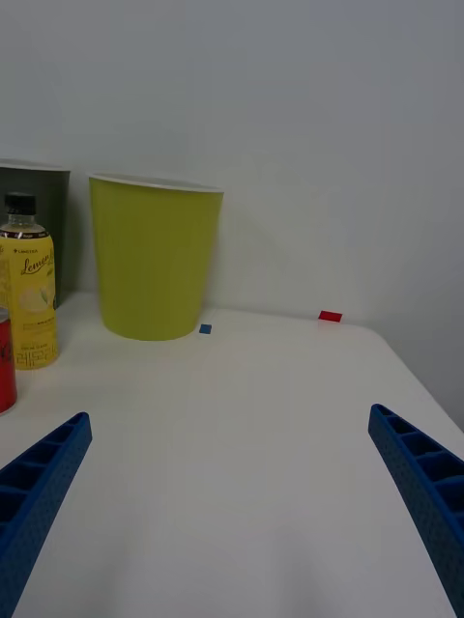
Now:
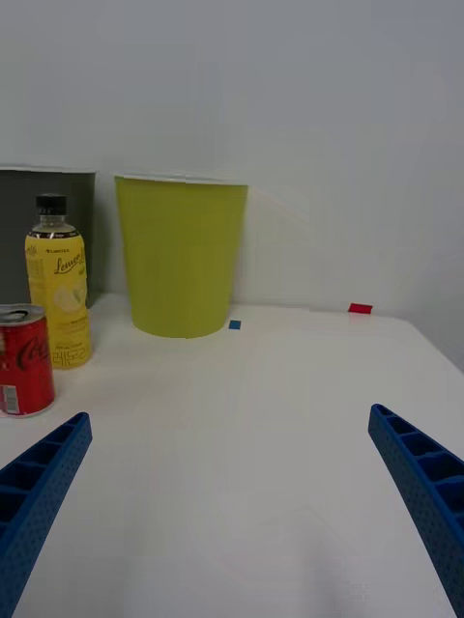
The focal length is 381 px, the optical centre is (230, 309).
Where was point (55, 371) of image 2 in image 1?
[18, 372]
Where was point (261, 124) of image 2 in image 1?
[237, 132]
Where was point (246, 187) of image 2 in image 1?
[221, 195]
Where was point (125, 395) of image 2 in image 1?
[90, 398]
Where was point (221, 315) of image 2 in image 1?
[193, 319]
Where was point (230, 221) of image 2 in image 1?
[203, 227]
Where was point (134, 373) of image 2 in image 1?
[101, 375]
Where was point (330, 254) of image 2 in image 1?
[301, 262]
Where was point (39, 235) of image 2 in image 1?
[6, 234]
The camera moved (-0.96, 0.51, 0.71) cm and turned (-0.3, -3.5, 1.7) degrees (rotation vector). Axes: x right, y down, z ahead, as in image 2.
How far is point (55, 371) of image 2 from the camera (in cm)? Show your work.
Same point in image 1: (18, 372)
Lens distortion: small
With the camera's turn undone = (18, 372) rotated by (0.3, 3.5, -1.7) degrees = (50, 374)
Shift in x = 50 - 55 = -5 px, too small to triangulate
Depth by eye ≈ 46.2 cm
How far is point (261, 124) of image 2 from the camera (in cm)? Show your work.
Same point in image 1: (237, 132)
Lens distortion: small
With the camera's turn undone = (237, 132) rotated by (0.3, 3.5, -1.7) degrees = (255, 129)
Shift in x = 255 - 261 = -6 px, too small to triangulate
Depth by eye ≈ 60.7 cm
